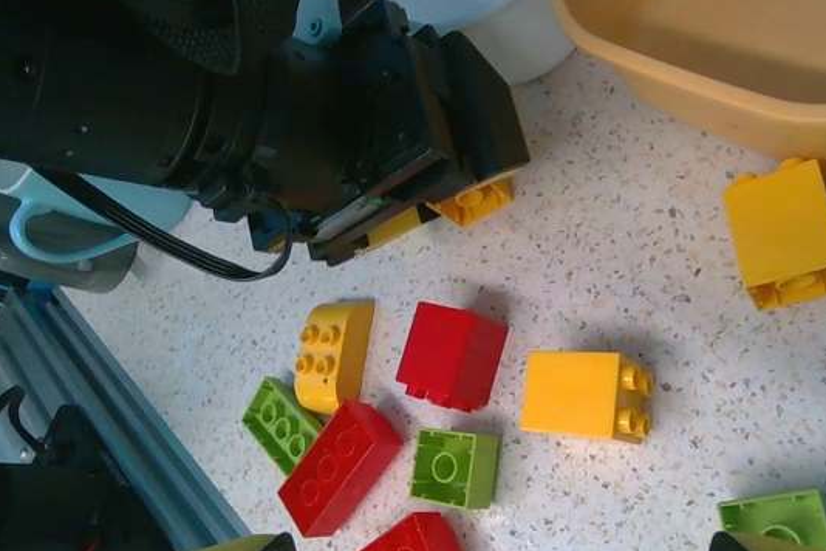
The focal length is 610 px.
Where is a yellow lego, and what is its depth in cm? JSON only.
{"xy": [780, 217], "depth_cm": 20.2}
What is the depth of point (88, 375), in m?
0.496
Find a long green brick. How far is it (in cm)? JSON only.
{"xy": [282, 426], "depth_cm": 33.8}
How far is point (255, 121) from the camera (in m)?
0.171
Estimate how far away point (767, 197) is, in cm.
20.5
